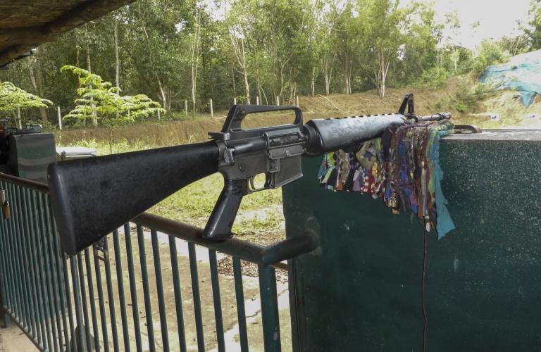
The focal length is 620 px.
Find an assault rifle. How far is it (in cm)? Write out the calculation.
Position in the image: (183, 165)
Edge pixels: (53, 210), (448, 114)
Span in the image = sqrt((448 - 53)^2 + (210 - 114)^2) = 406 px
Real span ≈ 76.0 cm
Depth = focal length * real span / span in the image = 620 * 76.0 / 406 = 116.1 cm
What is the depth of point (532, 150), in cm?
113.6
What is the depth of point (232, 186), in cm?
118.2
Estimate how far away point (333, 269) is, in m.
1.269
